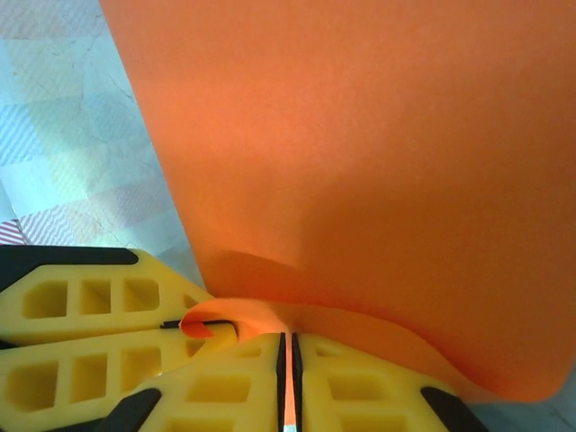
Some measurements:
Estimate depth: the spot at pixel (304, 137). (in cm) 6.3
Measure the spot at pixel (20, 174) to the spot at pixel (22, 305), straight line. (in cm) 33.1
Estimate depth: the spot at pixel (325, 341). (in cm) 8.2
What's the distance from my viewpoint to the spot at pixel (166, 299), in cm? 10.6
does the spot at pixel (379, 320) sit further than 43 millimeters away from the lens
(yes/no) Yes
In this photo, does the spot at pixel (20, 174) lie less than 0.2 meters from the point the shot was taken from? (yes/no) No
